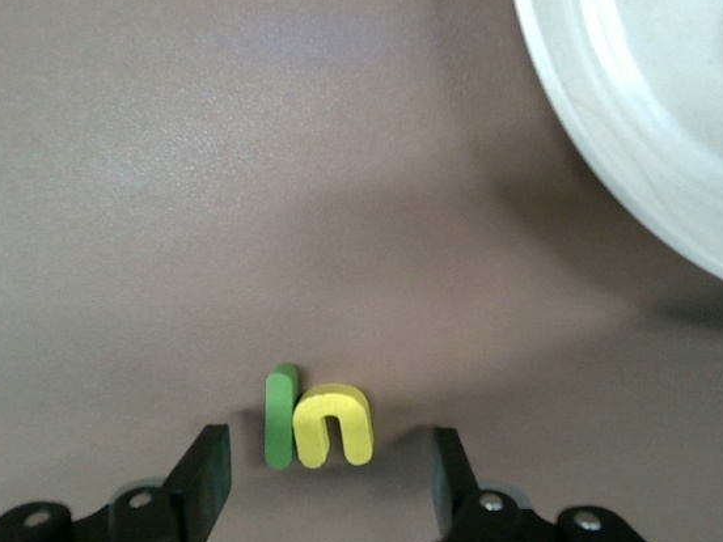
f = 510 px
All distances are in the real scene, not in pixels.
What's the length of the vector from point x=274, y=500 to point x=132, y=426?
5.3 centimeters or so.
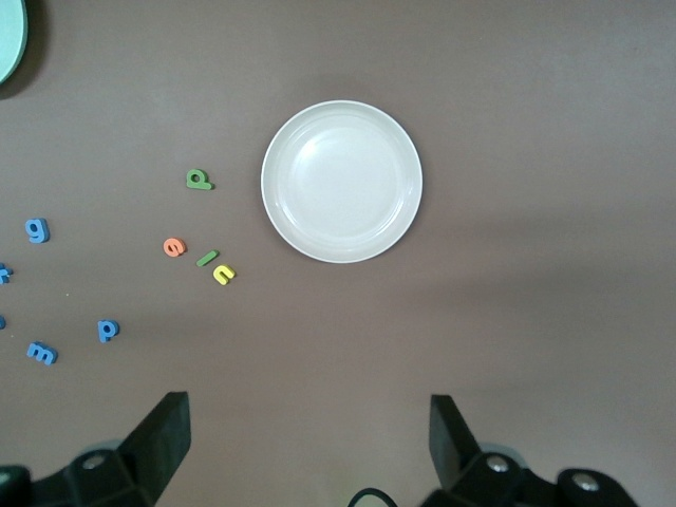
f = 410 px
What's the length of the vector from point x=577, y=351 to point x=147, y=207?
62.5 centimeters or so.
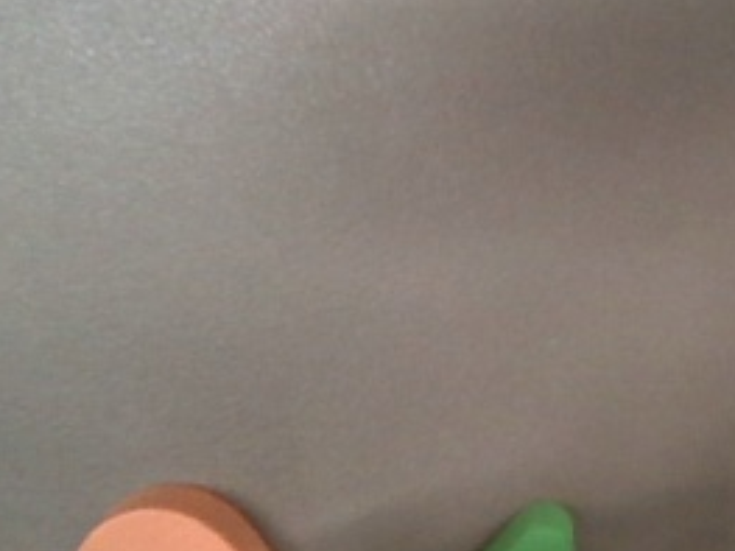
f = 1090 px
What's the length of the vector from point x=507, y=202 to point x=526, y=317?
1.6 centimeters or so.
